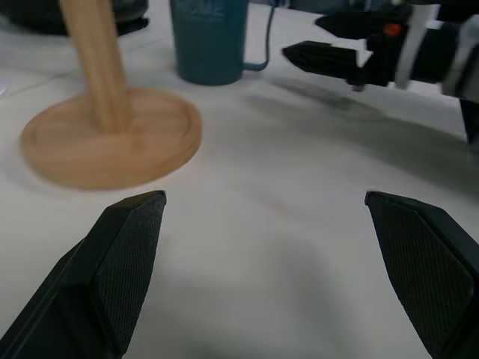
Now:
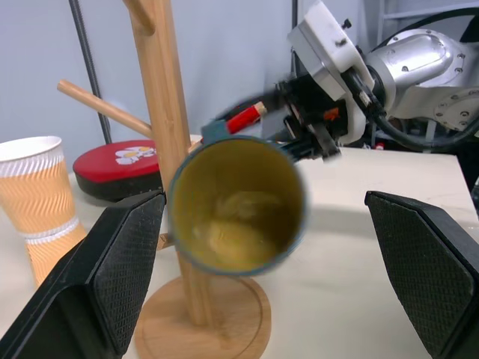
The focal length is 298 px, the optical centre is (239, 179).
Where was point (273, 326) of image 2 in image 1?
[202, 144]
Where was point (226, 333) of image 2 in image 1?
[141, 140]
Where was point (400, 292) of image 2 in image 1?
on the gripper
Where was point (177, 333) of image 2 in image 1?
[77, 136]
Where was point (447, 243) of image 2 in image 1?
on the gripper
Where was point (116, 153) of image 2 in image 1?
out of view
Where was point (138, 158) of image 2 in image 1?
out of view
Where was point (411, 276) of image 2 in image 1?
on the gripper
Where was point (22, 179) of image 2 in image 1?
out of view
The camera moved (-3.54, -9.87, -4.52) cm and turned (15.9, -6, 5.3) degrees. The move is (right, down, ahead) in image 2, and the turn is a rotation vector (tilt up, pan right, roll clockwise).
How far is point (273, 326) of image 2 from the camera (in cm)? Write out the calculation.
Match in image 1: (202, 144)
Lens distortion: small
Corrected for the turn = (202, 144) rotated by (-15.9, 6, -5.3) degrees = (234, 229)
Parallax in y = 229 - 326 = -97 px
Pixels from centre = 229 - 179 = 50 px
Depth = (focal length * move down - pixels from centre * move ahead) / parallax = (298 * (-9.87) - 50 * (-4.52)) / (-97) = (-2941.26 - (-226)) / (-97) = -2715.26 / (-97) = 28.0 cm
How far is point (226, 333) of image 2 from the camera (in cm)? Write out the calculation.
Match in image 1: (141, 140)
Lens distortion: small
Corrected for the turn = (141, 140) rotated by (-15.9, 6, -5.3) degrees = (175, 231)
Parallax in y = 231 - 333 = -102 px
Pixels from centre = 231 - 179 = 52 px
Depth = (focal length * move down - pixels from centre * move ahead) / parallax = (298 * (-9.87) - 52 * (-4.52)) / (-102) = (-2941.26 - (-235.04)) / (-102) = -2706.22 / (-102) = 26.5 cm
